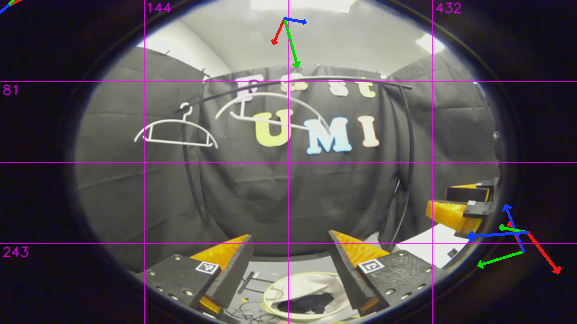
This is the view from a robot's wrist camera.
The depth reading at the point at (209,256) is 0.08 m.
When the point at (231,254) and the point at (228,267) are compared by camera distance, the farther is the point at (231,254).
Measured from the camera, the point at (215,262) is 0.07 m away.
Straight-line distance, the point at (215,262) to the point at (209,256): 0.01 m.
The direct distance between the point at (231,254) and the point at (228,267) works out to 0.02 m.
